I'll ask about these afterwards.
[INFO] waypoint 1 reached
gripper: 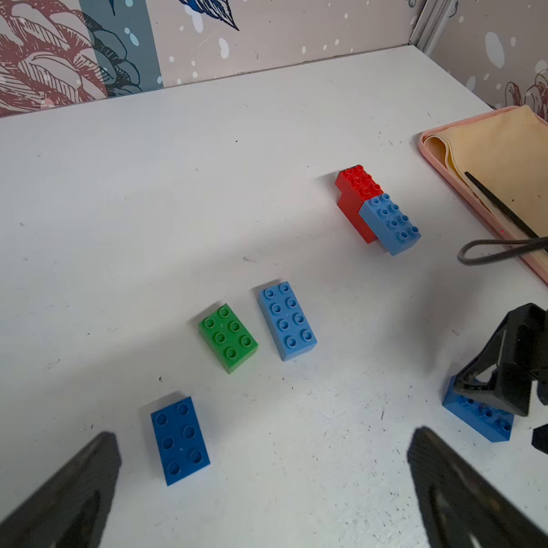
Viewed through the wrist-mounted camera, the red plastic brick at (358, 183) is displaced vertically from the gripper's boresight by 10 mm up.
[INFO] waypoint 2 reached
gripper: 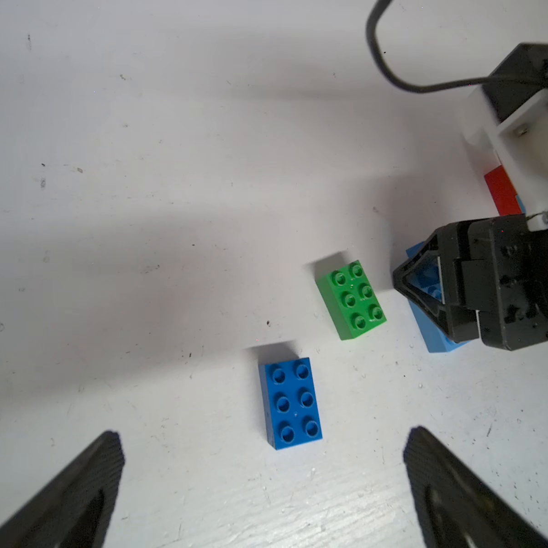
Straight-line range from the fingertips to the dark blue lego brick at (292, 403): 108 mm.
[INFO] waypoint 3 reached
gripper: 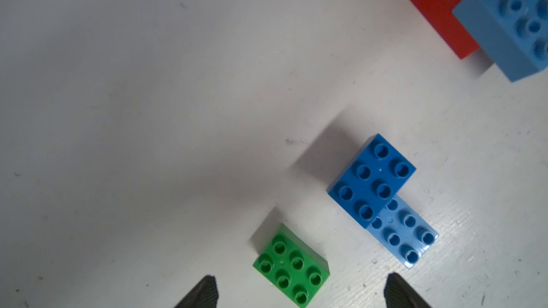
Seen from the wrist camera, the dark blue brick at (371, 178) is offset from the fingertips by 46 mm right.
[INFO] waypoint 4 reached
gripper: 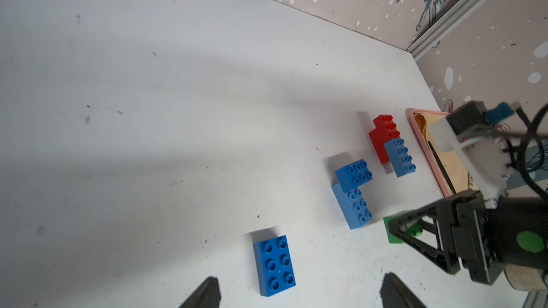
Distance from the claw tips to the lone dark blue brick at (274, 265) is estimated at 126 mm.
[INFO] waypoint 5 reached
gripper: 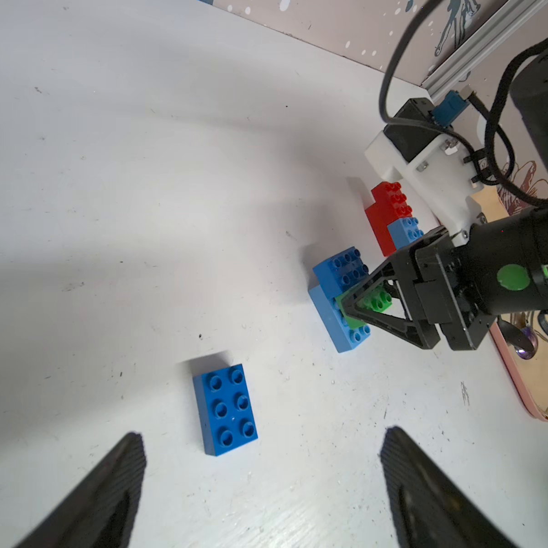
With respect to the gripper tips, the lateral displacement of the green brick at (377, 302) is 101 mm right.
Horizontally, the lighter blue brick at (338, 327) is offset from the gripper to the right.
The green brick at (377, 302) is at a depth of 267 mm.
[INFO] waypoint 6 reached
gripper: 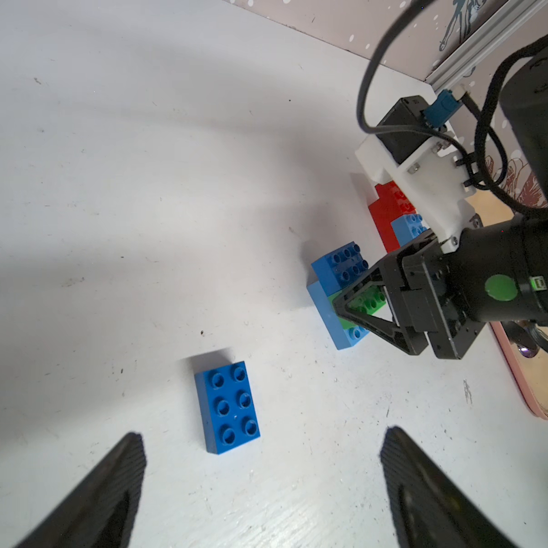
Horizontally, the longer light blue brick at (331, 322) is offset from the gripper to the right.
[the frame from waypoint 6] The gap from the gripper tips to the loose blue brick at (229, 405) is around 114 mm.
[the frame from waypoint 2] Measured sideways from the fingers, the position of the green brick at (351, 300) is 67 mm right.
